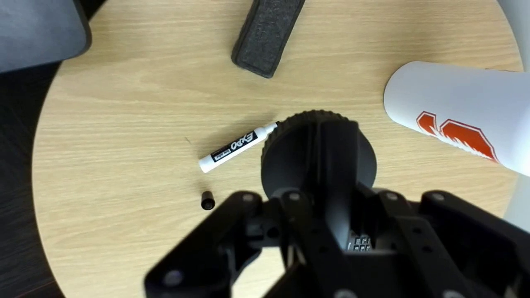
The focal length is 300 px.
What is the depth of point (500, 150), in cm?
27.6
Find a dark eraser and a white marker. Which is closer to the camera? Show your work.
Dark eraser: pixel (273, 13), depth ~ 33.5 cm
White marker: pixel (223, 154), depth ~ 38.7 cm
Depths: 33.5 < 38.7
Answer: dark eraser
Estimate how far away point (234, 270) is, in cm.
11.3
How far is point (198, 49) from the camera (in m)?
0.354
